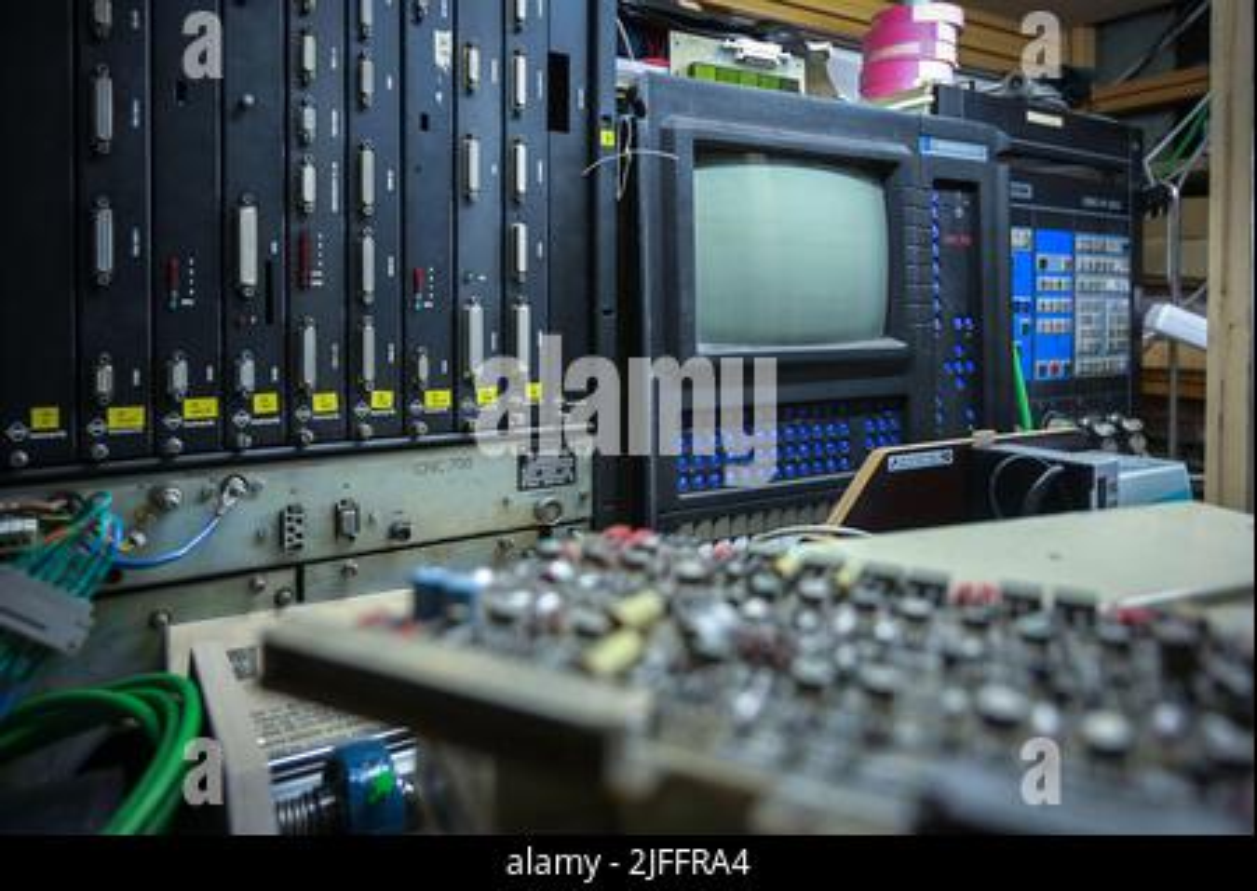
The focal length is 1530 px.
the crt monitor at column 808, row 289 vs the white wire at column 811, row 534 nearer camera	The white wire.
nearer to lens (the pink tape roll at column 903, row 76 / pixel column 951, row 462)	Pixel column 951, row 462.
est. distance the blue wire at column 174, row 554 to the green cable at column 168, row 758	0.24 metres.
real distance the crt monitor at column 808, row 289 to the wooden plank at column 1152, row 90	0.85 metres.
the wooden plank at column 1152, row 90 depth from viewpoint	2.05 metres.
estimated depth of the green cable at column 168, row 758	0.99 metres.
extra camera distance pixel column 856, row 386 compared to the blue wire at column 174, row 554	0.30 metres.
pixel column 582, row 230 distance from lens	1.37 metres.
